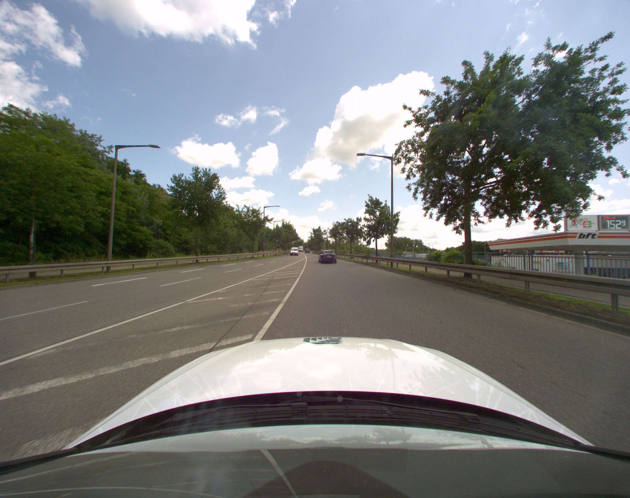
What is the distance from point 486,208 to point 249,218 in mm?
29930

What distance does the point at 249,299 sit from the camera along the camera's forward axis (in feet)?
24.7

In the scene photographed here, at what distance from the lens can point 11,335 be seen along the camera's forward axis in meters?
4.49

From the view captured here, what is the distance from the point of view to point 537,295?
6.76 meters

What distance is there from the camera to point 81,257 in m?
19.5

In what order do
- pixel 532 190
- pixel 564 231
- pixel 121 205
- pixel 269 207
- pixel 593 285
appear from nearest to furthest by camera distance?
pixel 593 285 < pixel 532 190 < pixel 564 231 < pixel 121 205 < pixel 269 207

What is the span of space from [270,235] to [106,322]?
136ft

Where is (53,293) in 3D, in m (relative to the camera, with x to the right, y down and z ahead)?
(-10.12, 1.73, 8.96)

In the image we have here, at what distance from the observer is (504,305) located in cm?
621

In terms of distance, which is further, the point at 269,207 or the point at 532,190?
the point at 269,207

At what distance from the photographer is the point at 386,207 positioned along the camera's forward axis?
22277 mm

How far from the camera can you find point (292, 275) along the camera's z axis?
14.3 metres

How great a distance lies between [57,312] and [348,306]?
7647mm

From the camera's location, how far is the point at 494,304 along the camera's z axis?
20.8 feet

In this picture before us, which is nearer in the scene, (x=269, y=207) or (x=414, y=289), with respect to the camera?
(x=414, y=289)

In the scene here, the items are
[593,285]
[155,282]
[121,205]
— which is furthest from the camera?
[121,205]

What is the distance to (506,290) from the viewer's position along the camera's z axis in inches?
288

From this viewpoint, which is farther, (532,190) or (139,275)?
(139,275)

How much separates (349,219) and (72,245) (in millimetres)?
29789

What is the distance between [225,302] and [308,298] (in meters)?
2.53

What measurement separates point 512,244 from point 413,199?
14.1 metres

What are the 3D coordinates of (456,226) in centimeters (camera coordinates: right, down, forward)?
(747, -115, 1287)

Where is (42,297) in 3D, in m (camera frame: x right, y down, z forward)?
(-9.88, 1.74, 8.41)
